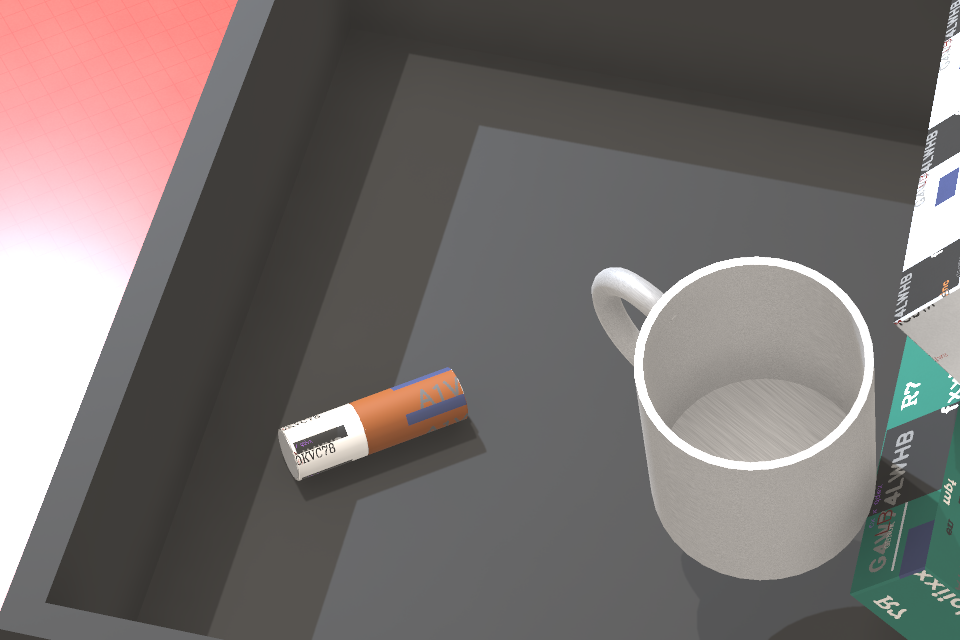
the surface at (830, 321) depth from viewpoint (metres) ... 1.27
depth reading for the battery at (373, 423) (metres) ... 1.39
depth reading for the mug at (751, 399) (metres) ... 1.33
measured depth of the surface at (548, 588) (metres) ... 1.36
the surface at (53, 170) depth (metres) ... 1.49
